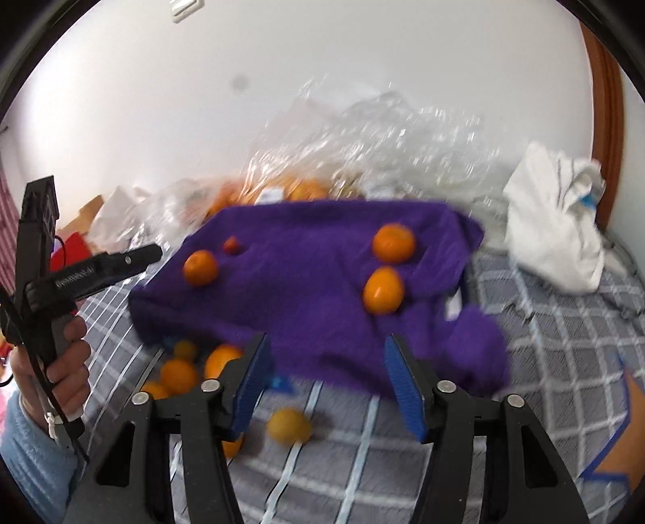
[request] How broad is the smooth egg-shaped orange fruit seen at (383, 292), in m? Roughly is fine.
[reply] 0.03m
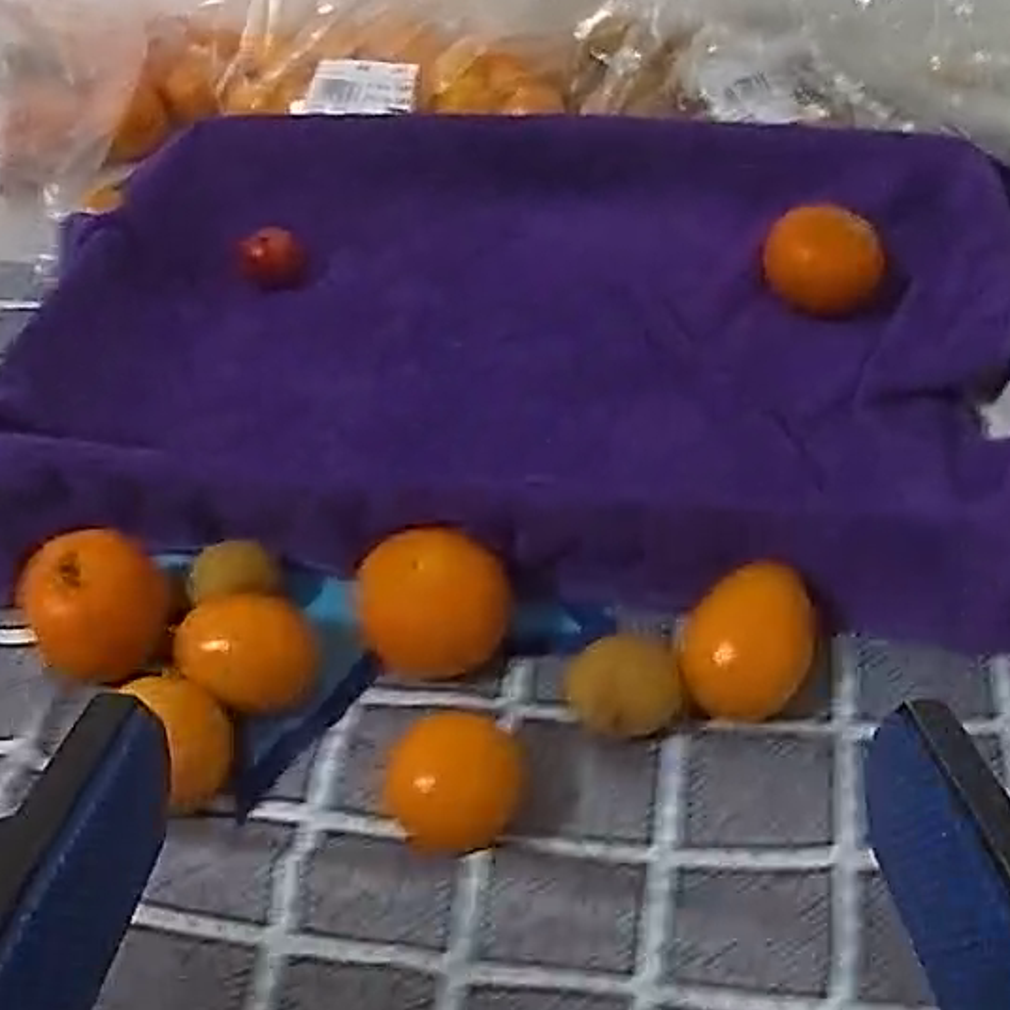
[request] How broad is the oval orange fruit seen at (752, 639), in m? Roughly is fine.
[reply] 0.04m
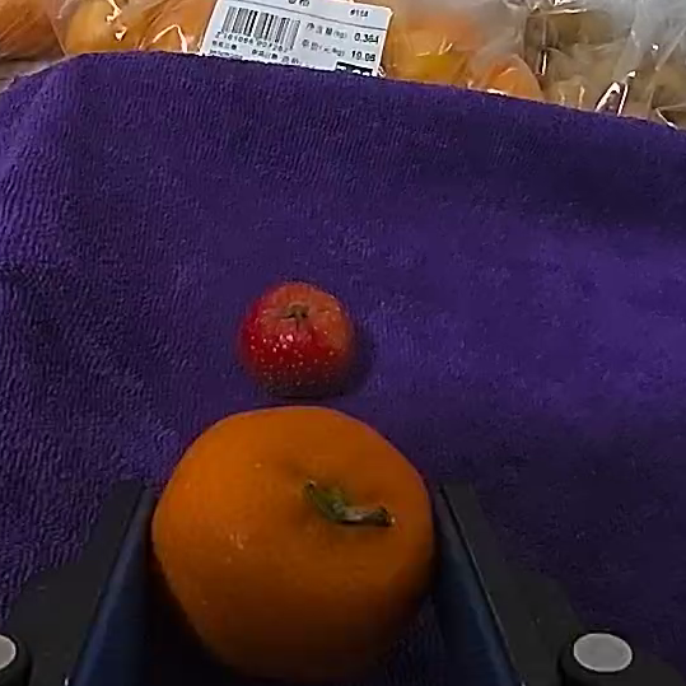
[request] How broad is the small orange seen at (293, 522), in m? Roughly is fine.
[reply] 0.04m
